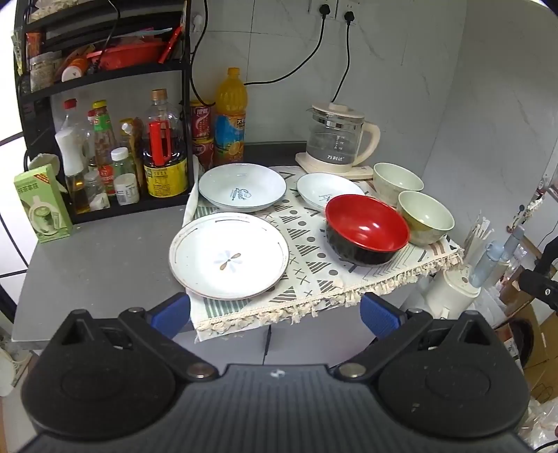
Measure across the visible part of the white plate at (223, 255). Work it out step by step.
True span ~ 19.4 cm
Edge pixels: (169, 256), (288, 256)
Span in pixels = 288 - 169 = 119 px
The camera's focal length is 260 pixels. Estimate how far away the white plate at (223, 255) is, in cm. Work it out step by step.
Depth = focal length * true span / span in pixels = 260 * 19.4 / 119 = 42.4 cm
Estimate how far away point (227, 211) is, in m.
0.541
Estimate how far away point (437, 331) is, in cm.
8.0
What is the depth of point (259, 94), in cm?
66.2
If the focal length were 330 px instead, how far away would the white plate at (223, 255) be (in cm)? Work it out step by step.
Depth = focal length * true span / span in pixels = 330 * 19.4 / 119 = 53.8 cm
